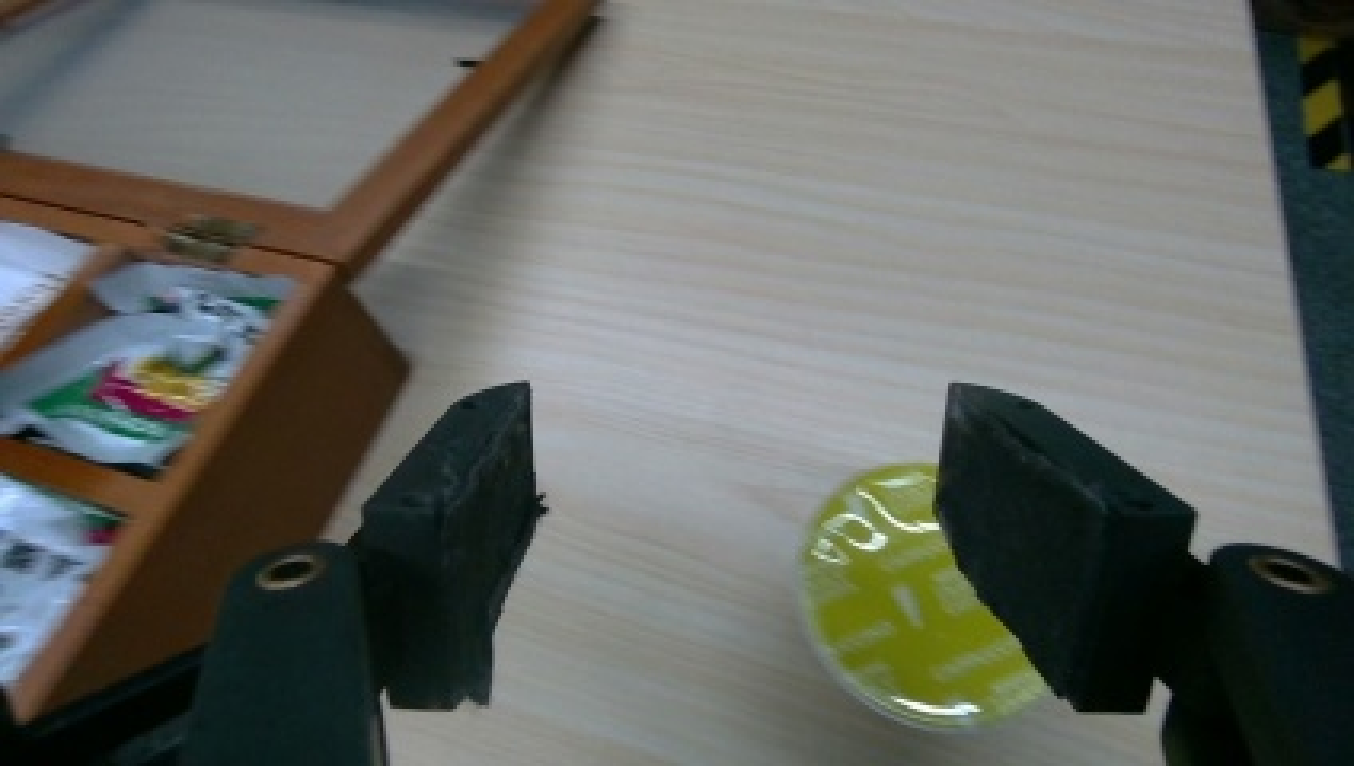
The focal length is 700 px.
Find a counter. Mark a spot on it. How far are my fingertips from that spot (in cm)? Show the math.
Where the fingertips would meet: at (730, 423), depth ≈ 11.2 cm
Counter: at (892, 205), depth ≈ 23.8 cm
Forward = object depth − fingertip depth = 23.8 − 11.2 = 12.6 cm
Right of the fingertips ≈ 6.6 cm
Down from the fingertips ≈ -6.7 cm
Straight-line distance = √(forward² + right² + down²) = √(12.6² + 6.6² + (-6.7)²) = 15.7 cm
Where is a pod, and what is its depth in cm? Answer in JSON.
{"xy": [905, 601], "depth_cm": 13.7}
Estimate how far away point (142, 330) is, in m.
0.18
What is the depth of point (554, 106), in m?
0.28
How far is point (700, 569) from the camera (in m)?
0.18
